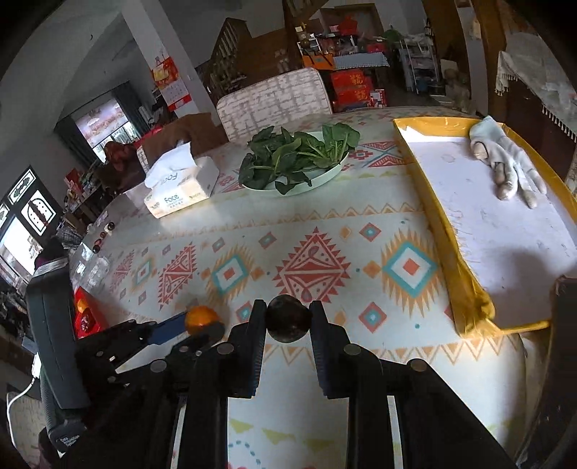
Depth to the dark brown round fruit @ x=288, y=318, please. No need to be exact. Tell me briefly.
Around 114 mm.
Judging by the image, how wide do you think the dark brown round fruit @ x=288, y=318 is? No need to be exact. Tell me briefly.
roughly 27 mm
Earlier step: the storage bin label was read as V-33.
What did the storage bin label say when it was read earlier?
V-33
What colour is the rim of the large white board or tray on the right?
The rim is yellow.
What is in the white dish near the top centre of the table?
Green leafy vegetables
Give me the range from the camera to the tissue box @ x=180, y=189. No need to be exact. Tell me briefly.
The tissue box @ x=180, y=189 sits about 355 mm away.
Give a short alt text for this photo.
Gripper over a patterned tablecloth with leafy greens
